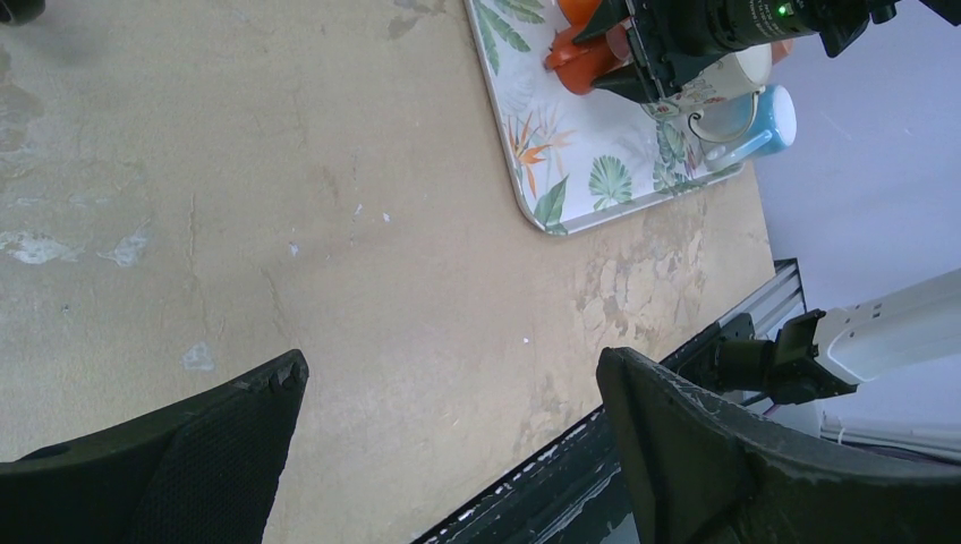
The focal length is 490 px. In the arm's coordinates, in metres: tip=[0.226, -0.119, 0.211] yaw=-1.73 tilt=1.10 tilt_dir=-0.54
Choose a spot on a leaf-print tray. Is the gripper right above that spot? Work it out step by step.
Leaf-print tray: pixel (602, 161)
Where the gripper would land: (282, 350)
Gap right in the image ≈ 0.301 m
Gap up in the image ≈ 0.194 m
Image right, in the arm's axes = (cos(yaw), sin(yaw)) = (cos(-1.73), sin(-1.73)) = (-0.159, -0.987)
Image up, in the arm's axes = (-sin(yaw), cos(yaw)) = (0.987, -0.159)
Move = gap right × image right + gap up × image up = 0.301 × (-0.159, -0.987) + 0.194 × (0.987, -0.159) = (0.144, -0.328) m
New position = tip + move = (0.226, -0.119) + (0.144, -0.328) = (0.370, -0.447) m
Distance to move = √(0.144² + (-0.328)²) = 0.358 m
Lined up (within 0.02 m)? 0.358 ≥ 0.02, so no
